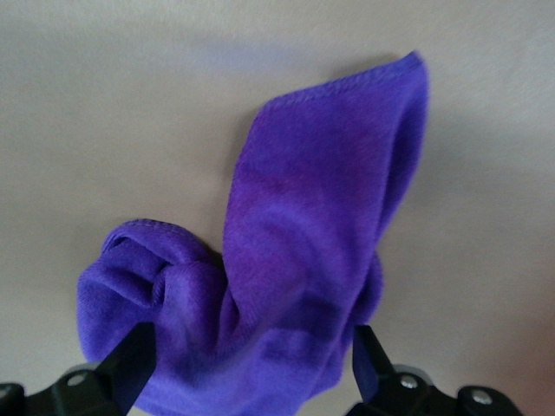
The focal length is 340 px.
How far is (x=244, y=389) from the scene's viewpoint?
169 mm

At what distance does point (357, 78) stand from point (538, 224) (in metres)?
0.118

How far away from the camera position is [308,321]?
6.30 inches

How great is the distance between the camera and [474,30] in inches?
5.15

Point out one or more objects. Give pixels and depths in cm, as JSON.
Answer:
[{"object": "cloth", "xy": [294, 242], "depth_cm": 14.3}]

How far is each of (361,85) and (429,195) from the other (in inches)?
2.57

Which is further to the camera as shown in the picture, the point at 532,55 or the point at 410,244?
the point at 410,244

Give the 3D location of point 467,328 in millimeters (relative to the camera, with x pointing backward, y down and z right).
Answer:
(-188, 68, 107)

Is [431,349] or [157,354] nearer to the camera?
[157,354]

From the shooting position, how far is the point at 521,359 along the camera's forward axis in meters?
0.196

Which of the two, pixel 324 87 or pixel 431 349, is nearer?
pixel 324 87

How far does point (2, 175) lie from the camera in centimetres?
16.1

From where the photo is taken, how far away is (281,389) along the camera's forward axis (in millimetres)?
177

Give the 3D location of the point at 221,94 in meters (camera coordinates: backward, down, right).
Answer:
(-0.143, -0.049, -0.025)

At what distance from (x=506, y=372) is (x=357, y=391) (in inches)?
3.52

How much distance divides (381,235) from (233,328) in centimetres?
7.8

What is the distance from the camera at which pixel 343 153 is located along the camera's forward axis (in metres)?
0.133

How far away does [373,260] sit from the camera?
0.166m
